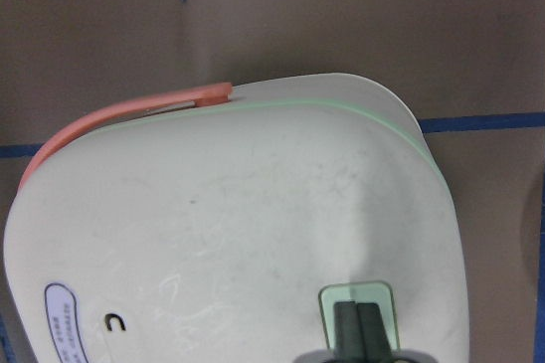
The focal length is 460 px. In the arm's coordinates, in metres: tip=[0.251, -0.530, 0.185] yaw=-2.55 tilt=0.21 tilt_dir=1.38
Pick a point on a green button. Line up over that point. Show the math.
Green button: at (356, 299)
Where the gripper would land: (375, 182)
Offset right in the image ≈ 0.001 m
Offset up in the image ≈ 0.012 m (measured in the arm's xy plane; from this camera angle, the point appears below the landing spot)
Image right, in the arm's axes = (cos(yaw), sin(yaw)) = (cos(-2.55), sin(-2.55)) = (-0.830, -0.558)
Image up, in the arm's axes = (-sin(yaw), cos(yaw)) = (0.558, -0.830)
Move = offset right × image right + offset up × image up = 0.001 × (-0.830, -0.558) + 0.012 × (0.558, -0.830) = (0.006, -0.011) m
Target = tip + move = (0.251, -0.530) + (0.006, -0.011) = (0.257, -0.541) m
Distance to move = √(0.006² + (-0.011)²) = 0.013 m
Lined up already (within 0.02 m)? 0.013 < 0.02, so yes
